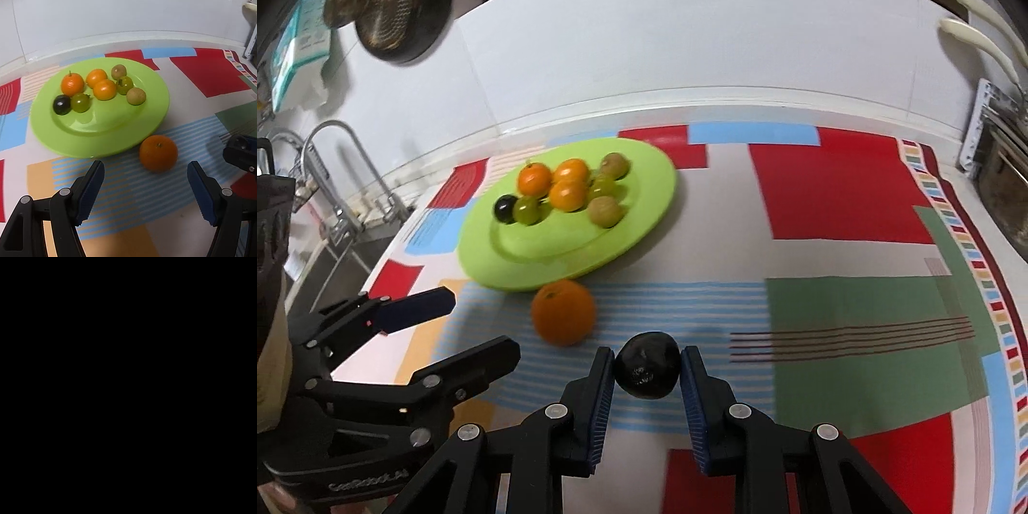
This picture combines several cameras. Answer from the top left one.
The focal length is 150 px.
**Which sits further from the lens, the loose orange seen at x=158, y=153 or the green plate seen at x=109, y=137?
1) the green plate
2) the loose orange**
1)

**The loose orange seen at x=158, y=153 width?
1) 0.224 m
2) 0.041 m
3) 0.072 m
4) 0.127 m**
2)

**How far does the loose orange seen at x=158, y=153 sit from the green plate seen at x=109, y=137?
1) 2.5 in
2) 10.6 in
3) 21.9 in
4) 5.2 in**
1)

